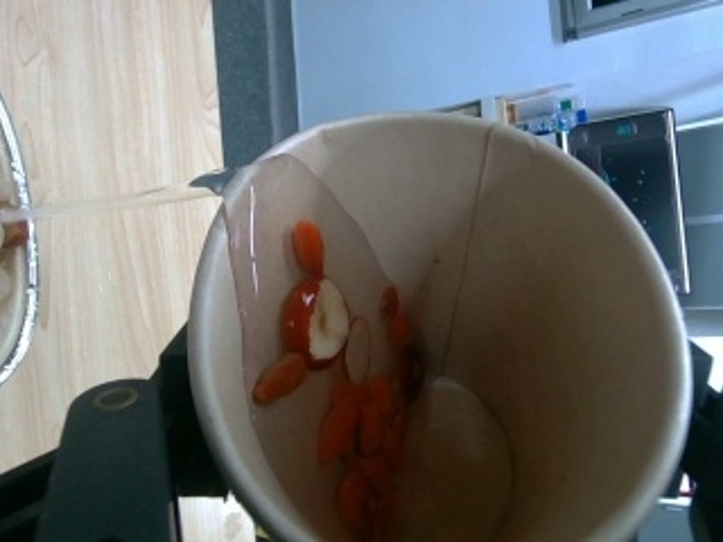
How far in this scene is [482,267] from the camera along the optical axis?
11.9cm

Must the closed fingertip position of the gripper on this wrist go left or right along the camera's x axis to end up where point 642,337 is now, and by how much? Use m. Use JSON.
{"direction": "right", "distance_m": 0.034}

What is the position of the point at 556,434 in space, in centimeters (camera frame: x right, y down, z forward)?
(3.9, 3.3, 9.8)

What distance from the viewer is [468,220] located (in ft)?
0.37

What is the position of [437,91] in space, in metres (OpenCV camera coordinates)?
(0.222, -0.526, 1.431)

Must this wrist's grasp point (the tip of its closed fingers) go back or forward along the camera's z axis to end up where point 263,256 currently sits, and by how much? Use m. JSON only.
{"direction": "back", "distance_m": 0.024}

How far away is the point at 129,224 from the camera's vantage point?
385mm

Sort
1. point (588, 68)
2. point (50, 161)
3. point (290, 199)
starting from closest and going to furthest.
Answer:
1. point (290, 199)
2. point (50, 161)
3. point (588, 68)

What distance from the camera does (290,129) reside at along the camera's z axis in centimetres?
165.1

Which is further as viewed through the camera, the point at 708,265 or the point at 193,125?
the point at 708,265

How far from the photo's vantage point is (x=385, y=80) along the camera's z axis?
1.50 meters

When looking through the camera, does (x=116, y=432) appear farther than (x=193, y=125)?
No

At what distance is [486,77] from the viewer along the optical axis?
136.3cm

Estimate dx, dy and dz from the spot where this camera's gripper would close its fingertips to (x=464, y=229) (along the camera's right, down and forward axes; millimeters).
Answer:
(13, -16, 2)

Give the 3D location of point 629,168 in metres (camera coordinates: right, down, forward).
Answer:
(0.846, -0.325, 1.529)

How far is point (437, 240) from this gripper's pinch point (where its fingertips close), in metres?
0.02

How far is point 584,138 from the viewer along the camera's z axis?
1.57 m

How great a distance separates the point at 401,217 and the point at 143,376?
1.112 ft

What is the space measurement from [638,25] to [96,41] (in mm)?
1284

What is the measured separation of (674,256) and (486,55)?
0.85 metres

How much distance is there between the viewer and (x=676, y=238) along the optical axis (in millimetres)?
1497

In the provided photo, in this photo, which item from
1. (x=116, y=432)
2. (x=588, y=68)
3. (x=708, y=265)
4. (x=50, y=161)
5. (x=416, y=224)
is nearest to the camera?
(x=116, y=432)

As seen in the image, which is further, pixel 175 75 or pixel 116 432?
pixel 175 75

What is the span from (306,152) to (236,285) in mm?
28

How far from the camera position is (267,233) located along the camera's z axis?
0.09 meters

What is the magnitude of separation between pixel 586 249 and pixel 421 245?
0.04 meters
